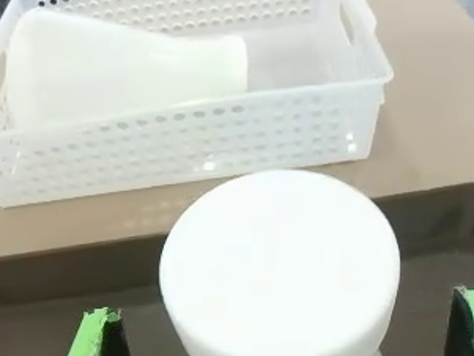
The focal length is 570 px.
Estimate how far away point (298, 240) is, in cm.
12.7
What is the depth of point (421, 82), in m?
0.459
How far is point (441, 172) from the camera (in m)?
0.386
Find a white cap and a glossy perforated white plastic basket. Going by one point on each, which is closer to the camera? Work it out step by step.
White cap: pixel (282, 262), depth: about 12.4 cm
Glossy perforated white plastic basket: pixel (279, 2), depth: about 49.6 cm
Depths: 12.4 < 49.6
Closer to the camera: white cap
